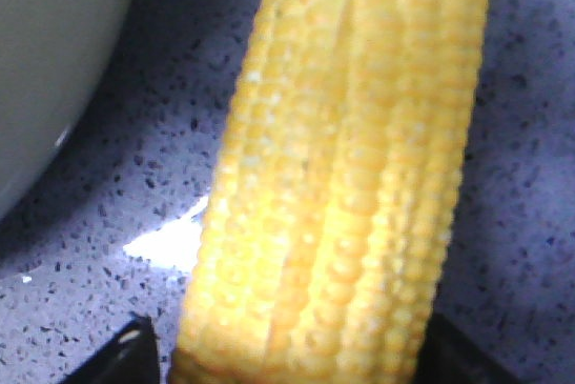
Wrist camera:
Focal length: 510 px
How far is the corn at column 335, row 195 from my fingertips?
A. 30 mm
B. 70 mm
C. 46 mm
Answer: C
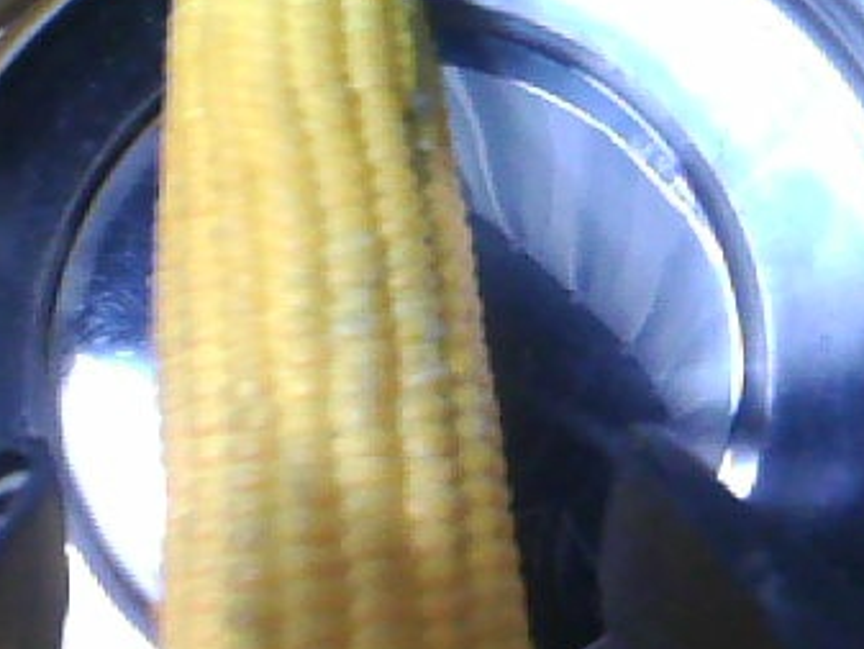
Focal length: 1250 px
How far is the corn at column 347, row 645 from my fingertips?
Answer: 21 mm
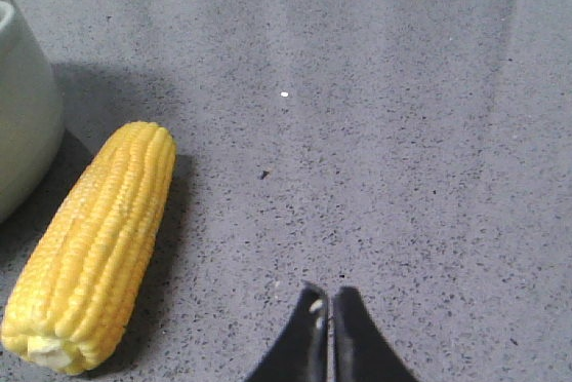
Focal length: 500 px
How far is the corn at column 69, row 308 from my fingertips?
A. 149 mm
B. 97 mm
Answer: A
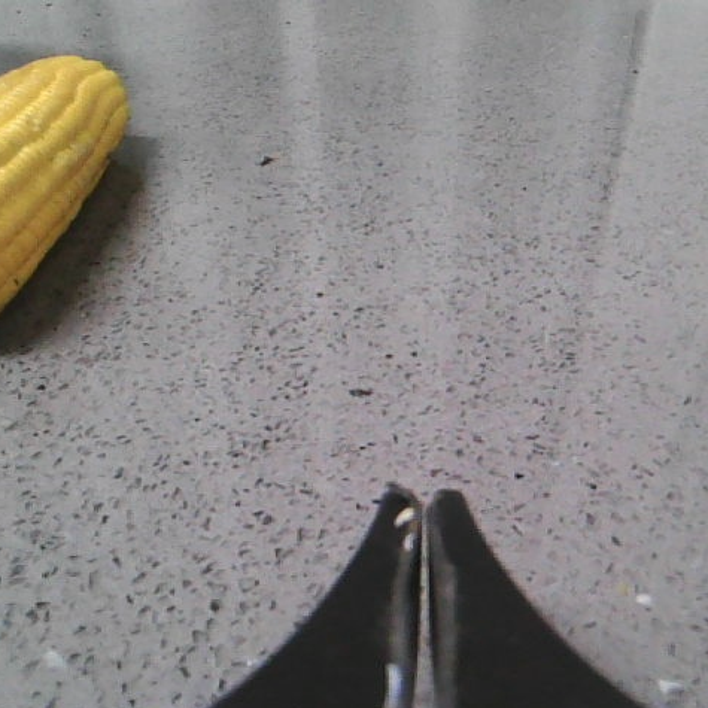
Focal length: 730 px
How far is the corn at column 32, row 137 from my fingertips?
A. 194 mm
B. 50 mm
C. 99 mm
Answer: A
